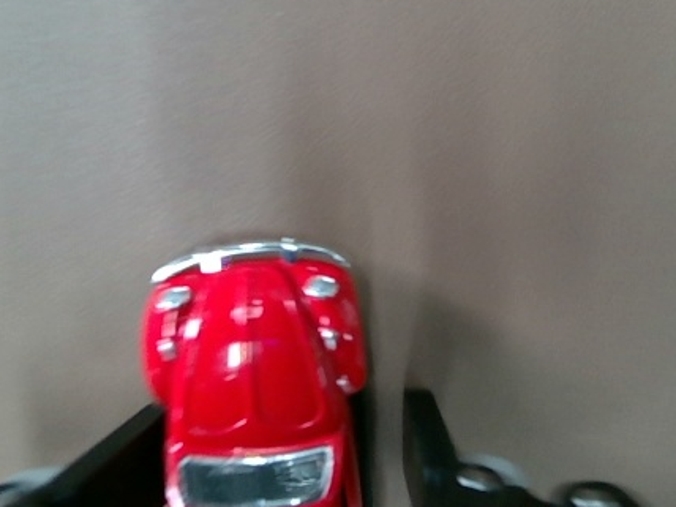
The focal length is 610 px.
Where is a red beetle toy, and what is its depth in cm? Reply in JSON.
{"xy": [253, 337], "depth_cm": 12.8}
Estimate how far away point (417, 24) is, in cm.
14.3
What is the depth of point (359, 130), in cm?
14.6
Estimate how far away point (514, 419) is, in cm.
15.7
